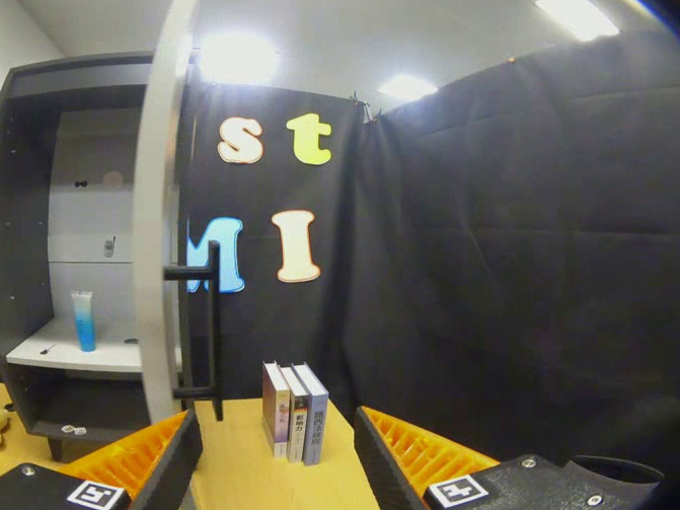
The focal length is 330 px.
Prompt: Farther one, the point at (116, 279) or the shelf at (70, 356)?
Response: The point at (116, 279)

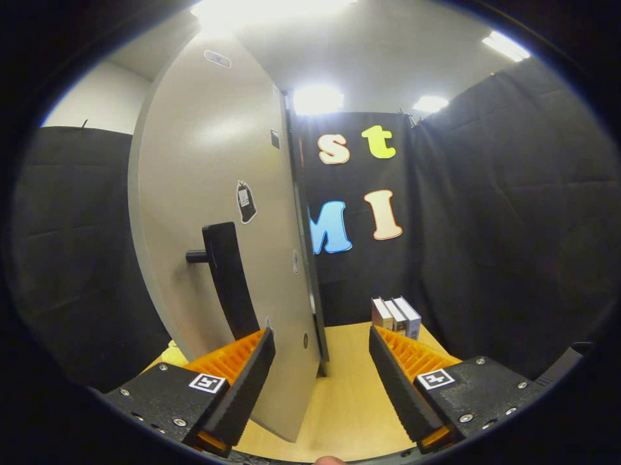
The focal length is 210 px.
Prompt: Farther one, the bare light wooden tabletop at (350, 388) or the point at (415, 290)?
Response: The point at (415, 290)

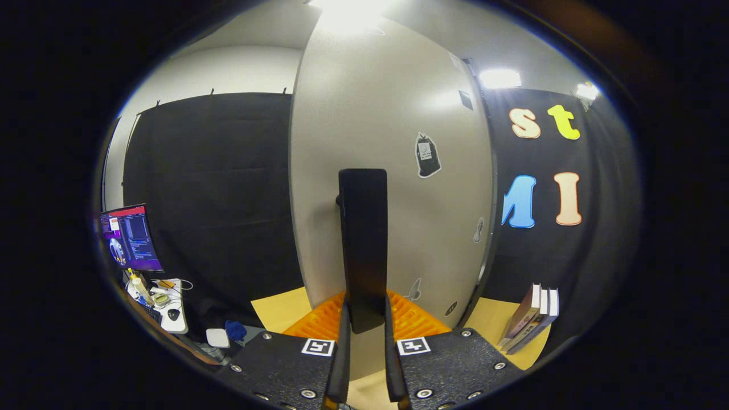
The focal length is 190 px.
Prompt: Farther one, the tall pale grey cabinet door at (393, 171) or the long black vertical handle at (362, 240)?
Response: The tall pale grey cabinet door

